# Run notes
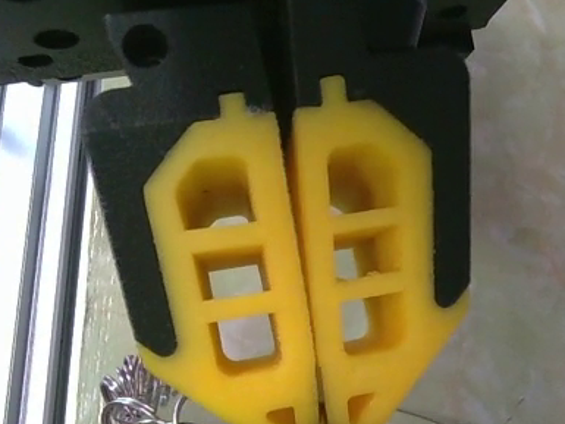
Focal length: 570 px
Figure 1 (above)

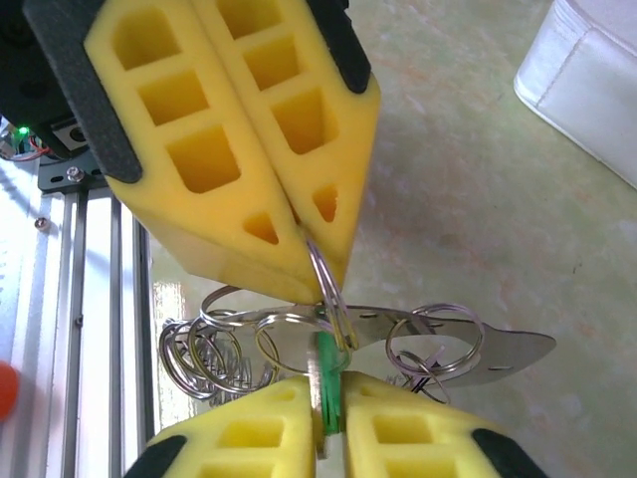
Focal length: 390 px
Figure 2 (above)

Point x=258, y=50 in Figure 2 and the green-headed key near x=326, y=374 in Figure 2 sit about 6.4 cm from each other.
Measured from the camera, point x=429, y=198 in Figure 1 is 8.7 cm away.
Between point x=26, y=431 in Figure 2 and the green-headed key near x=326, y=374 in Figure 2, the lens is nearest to the green-headed key near x=326, y=374 in Figure 2.
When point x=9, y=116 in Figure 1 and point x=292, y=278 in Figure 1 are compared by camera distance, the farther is point x=9, y=116 in Figure 1.
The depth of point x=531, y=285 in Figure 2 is 30.4 cm.
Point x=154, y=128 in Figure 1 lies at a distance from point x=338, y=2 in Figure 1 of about 3.1 cm.
